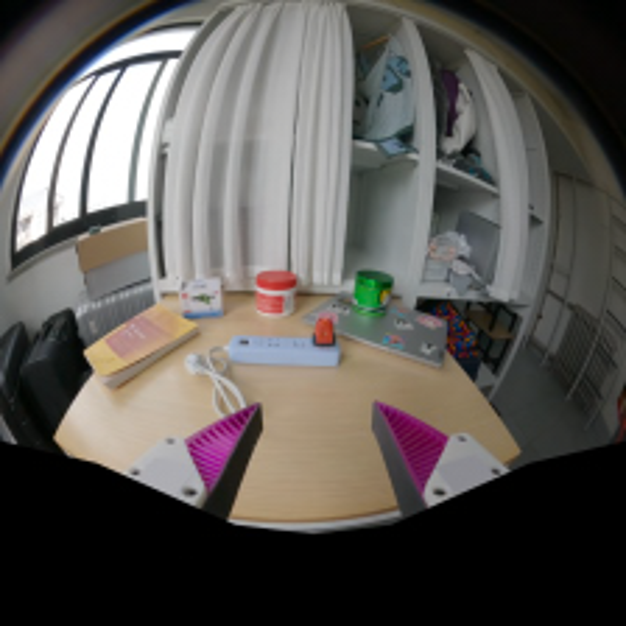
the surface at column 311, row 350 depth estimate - 39.7 centimetres
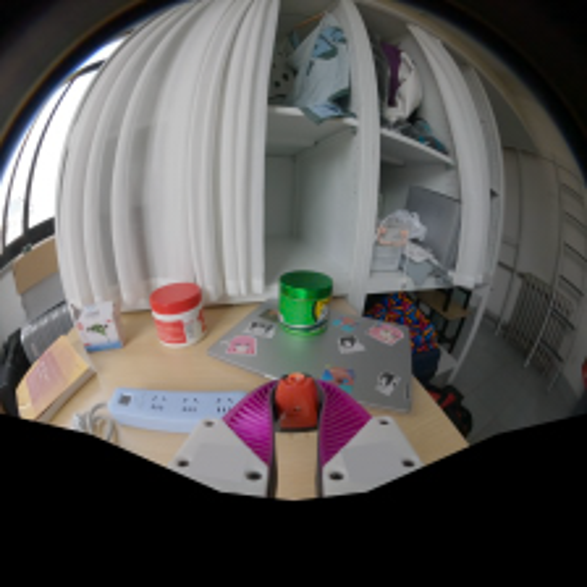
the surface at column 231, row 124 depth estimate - 31.6 centimetres
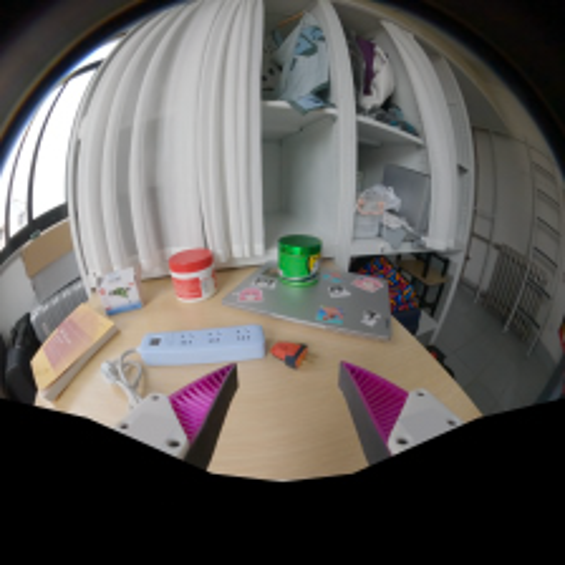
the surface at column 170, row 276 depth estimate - 53.8 centimetres
